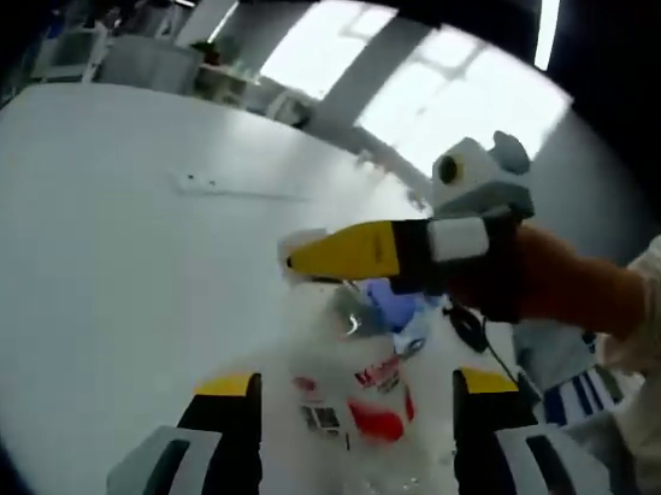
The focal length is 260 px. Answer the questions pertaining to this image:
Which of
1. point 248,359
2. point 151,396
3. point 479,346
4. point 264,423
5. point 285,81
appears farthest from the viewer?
point 285,81

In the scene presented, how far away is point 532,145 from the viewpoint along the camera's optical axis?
1.690 meters

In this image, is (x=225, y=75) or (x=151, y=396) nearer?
(x=151, y=396)

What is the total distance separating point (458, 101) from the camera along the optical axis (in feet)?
6.764

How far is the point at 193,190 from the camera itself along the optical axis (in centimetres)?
28.5

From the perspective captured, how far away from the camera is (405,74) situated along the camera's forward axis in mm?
2310

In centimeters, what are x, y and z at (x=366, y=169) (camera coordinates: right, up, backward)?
(17.8, 39.8, -124.7)

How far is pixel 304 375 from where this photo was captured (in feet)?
0.595

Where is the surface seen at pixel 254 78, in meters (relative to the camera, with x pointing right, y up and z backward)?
(-0.992, 2.133, -2.617)

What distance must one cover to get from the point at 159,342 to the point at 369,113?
2.986 m

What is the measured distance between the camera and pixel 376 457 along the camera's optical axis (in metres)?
0.146

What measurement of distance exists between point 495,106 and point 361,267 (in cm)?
274.9

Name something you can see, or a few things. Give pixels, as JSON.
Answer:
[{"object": "table", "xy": [98, 246]}, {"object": "clear bottle", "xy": [356, 432]}]

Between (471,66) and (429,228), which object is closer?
(429,228)

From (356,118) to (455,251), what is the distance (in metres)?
2.986

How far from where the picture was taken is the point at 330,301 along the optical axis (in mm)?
274

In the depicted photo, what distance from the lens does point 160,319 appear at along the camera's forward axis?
0.147 m

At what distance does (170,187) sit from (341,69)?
333.1 centimetres
